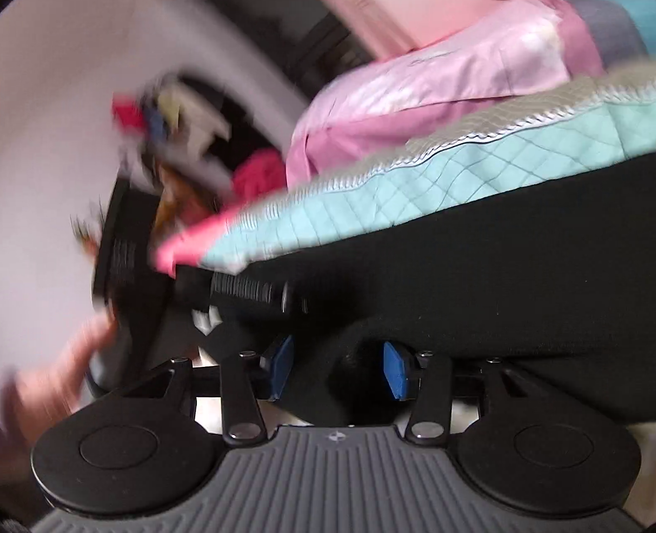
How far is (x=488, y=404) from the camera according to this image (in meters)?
0.063

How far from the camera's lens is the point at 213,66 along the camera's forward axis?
166.2 cm

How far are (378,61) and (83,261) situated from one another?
2.024 meters

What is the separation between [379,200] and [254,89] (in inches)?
73.21

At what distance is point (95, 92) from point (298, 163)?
1.866 meters

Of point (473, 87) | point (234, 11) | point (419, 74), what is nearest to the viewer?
point (473, 87)

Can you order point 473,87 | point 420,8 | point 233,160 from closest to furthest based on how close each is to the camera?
point 473,87 → point 420,8 → point 233,160

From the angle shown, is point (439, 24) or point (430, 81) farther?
point (439, 24)

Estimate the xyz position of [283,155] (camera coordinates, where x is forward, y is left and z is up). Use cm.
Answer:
(217.2, 32.6, 80.8)

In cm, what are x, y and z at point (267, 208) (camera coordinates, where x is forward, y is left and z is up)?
(61.6, 12.2, 11.7)

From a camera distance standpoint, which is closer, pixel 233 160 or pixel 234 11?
pixel 234 11

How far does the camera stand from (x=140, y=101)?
1.639 metres

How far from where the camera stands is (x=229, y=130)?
6.139 ft

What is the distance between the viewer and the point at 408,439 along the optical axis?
2.18 inches

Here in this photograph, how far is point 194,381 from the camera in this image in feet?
0.269

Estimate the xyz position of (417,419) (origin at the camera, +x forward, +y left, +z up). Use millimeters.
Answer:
(60, -19, -33)

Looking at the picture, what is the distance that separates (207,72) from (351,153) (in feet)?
5.034

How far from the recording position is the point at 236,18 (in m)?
1.541

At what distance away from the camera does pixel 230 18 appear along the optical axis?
154.8cm

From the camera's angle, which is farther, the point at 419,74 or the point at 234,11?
the point at 234,11

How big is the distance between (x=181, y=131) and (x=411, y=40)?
5.225 feet

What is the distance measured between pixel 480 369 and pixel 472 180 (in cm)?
19.9

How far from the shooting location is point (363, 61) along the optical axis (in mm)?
1571
